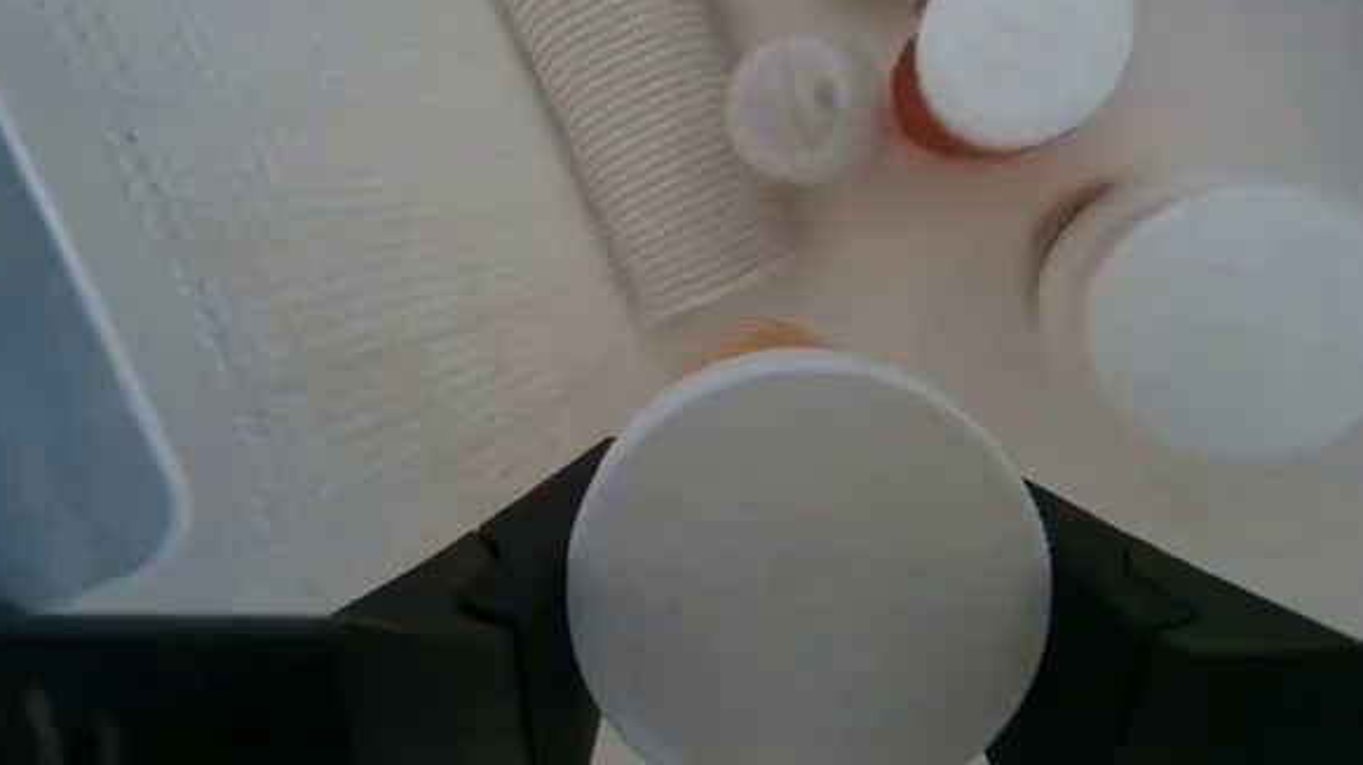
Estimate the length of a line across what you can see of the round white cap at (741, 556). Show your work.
Real span ≈ 4.6 cm
Edges: (568, 556), (1049, 556)
Apparent span = 1049 - 568 = 481 px
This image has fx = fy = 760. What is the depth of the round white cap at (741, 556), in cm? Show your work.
Distance = focal length × real span / apparent span = 760 × 4.6 / 481 = 7.3 cm
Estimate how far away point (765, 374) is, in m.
0.073
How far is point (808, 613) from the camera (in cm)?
7.4
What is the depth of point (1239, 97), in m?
0.183
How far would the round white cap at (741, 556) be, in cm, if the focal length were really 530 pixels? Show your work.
Distance = focal length × real span / apparent span = 530 × 4.6 / 481 = 5.1 cm
